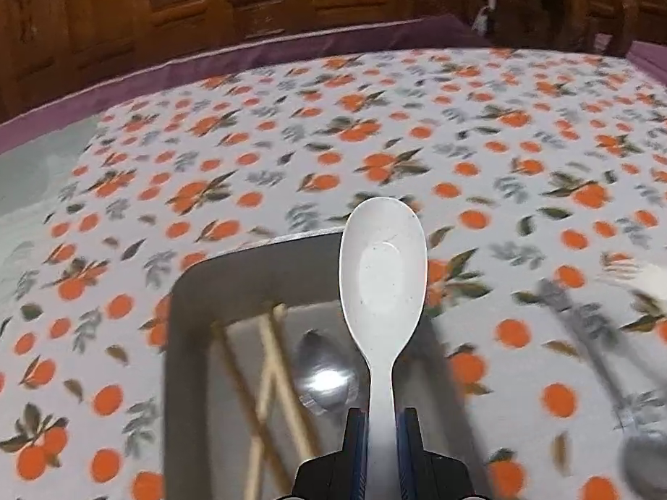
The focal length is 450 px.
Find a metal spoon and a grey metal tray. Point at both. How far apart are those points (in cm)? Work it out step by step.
Metal spoon: at (325, 375), depth ≈ 21.5 cm
Grey metal tray: at (236, 287), depth ≈ 23.7 cm
Gap across the image ≈ 6.9 cm
Depth gap = 23.7 − 21.5 = 2.2 cm
Total distance = √(gap across the image² + depth gap²) = √(6.9² + 2.2²) = 7.2 cm
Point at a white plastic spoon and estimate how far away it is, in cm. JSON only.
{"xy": [381, 248], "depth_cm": 16.5}
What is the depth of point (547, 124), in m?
0.423
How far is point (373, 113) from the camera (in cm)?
43.2
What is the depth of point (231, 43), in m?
0.995
